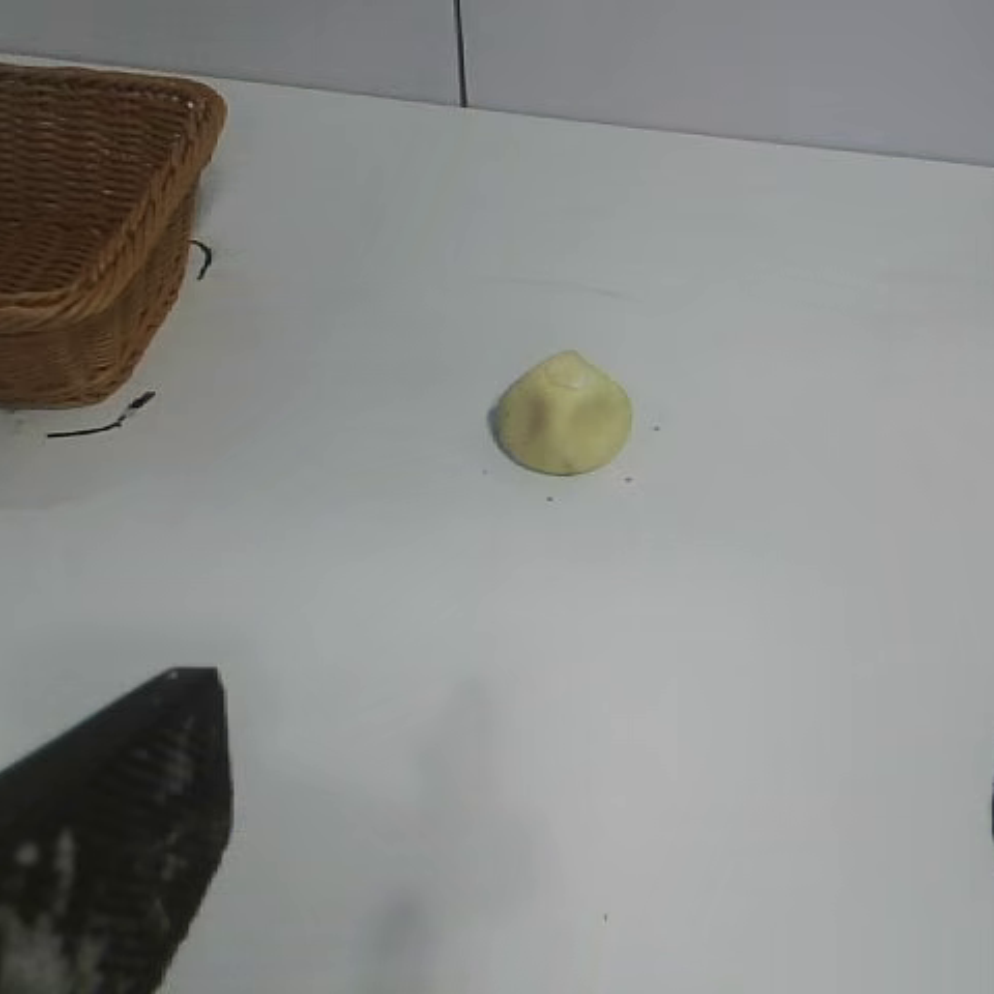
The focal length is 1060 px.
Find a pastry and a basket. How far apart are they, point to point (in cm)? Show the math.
Pastry: pixel (564, 413), depth ≈ 45.7 cm
Basket: pixel (63, 218), depth ≈ 57.9 cm
Offset across the image ≈ 29.8 cm
Depth offset = 57.9 − 45.7 = 12.2 cm
Straight-line distance = √(offset across the image² + depth offset²) = √(29.8² + 12.2²) = 32.2 cm
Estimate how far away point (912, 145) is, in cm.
68.6
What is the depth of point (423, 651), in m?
0.407
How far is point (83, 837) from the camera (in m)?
0.090
